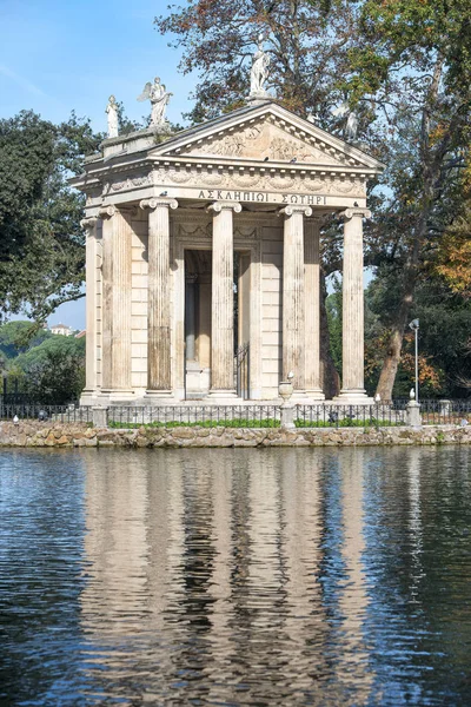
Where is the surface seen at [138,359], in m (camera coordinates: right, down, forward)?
(-4.08, 0.27, 57.81)

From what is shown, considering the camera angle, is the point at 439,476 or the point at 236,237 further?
the point at 236,237

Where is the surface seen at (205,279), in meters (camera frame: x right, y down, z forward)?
(-1.37, -3.35, 62.75)

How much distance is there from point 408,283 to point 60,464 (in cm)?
3106

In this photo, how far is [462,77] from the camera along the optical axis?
60250mm

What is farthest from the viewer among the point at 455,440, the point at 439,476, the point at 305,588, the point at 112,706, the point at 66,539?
the point at 455,440

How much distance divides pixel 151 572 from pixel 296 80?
171 feet

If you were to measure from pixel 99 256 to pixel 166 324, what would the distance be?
752 centimetres

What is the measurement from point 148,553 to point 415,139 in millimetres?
53207

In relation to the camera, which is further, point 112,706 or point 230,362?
point 230,362

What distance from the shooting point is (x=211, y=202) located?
56219 mm

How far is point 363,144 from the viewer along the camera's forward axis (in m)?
60.7

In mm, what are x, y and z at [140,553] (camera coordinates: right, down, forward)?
(-1518, 3196, 22062)

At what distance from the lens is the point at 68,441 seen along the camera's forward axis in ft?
158

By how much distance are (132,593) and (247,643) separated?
3348 mm

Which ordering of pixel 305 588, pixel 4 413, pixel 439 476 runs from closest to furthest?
pixel 305 588 < pixel 439 476 < pixel 4 413

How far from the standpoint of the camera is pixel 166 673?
1439 centimetres

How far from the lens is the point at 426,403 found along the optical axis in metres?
62.9

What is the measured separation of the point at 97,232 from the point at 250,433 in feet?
52.9

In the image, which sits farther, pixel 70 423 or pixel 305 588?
pixel 70 423

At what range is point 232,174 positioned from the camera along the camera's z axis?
56.1m

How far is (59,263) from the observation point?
78000mm

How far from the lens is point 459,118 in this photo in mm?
64125
